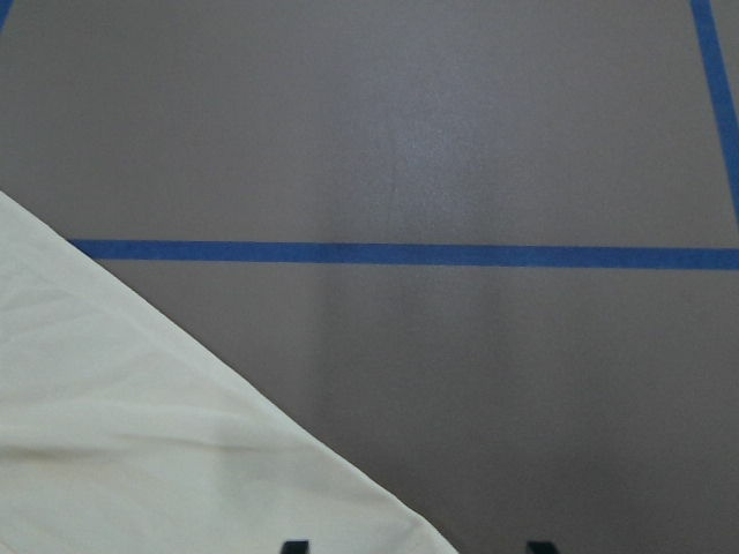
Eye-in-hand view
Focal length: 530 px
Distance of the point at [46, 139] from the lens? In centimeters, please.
Roughly 28.1 cm.

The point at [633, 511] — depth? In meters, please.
0.199 m, roughly.

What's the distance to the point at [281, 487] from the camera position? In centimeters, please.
20.7 cm, roughly.

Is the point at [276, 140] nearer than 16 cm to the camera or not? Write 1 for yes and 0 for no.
0

